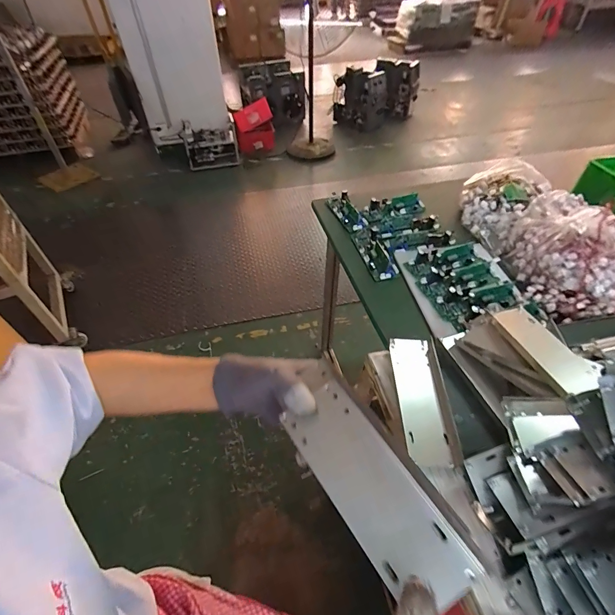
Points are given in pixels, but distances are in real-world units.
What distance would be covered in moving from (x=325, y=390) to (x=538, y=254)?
68.2cm

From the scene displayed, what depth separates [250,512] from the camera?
105.1 centimetres

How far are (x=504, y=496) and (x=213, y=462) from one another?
103.3 cm

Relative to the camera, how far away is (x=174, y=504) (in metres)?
1.064

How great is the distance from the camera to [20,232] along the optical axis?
1.512m

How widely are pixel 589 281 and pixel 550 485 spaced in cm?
49.4

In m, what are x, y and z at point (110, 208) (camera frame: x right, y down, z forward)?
(-1.348, -0.661, 2.364)

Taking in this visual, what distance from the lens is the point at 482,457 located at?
393 millimetres

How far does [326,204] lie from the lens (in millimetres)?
1005

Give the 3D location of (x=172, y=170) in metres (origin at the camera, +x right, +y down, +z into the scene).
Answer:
(-1.010, -1.005, 2.622)

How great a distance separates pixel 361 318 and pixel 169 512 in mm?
1113

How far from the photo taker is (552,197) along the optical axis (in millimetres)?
839

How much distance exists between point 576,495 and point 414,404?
0.189 m

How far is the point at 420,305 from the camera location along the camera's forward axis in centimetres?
72.8

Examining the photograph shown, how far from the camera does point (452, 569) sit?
0.763 ft

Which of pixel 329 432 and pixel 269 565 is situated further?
pixel 269 565

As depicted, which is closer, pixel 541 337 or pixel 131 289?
pixel 541 337

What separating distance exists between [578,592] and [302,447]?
0.313m

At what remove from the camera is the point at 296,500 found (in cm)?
108.8

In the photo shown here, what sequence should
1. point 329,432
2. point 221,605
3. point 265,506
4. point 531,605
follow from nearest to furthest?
point 329,432 < point 531,605 < point 221,605 < point 265,506

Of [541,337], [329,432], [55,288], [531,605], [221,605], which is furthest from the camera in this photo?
[55,288]

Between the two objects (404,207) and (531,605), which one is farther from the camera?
(404,207)

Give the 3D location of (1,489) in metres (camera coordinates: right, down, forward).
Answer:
(-0.182, 0.109, 0.189)
